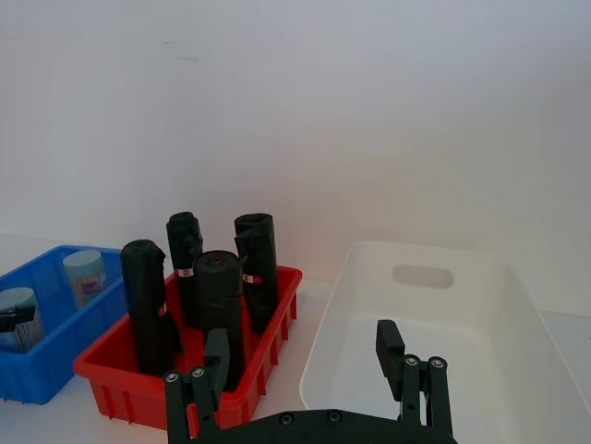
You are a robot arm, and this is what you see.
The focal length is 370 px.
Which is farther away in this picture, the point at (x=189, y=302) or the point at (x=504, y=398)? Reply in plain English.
Between the point at (x=189, y=302) and the point at (x=504, y=398), the one lying at greater depth is the point at (x=189, y=302).
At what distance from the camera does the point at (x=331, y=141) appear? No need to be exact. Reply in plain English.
Along the camera's viewing axis, the point at (x=331, y=141) is 53 centimeters out.
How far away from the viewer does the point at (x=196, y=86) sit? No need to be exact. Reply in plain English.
In this image, the depth of the point at (x=196, y=86) is roughly 56 centimeters.
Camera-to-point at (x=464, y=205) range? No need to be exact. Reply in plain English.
The distance between the camera and the point at (x=464, y=205) comes out to 52 centimeters.
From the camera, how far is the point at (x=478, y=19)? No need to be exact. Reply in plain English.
By my estimate, the point at (x=478, y=19) is 43 centimeters from the camera.
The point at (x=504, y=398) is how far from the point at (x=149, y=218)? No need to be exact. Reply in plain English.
The straight-line distance between the point at (x=149, y=218) and the point at (x=504, y=398) is 61 centimeters.
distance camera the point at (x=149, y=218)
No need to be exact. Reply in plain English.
The distance between the camera and the point at (x=149, y=218) comes out to 68 centimeters.
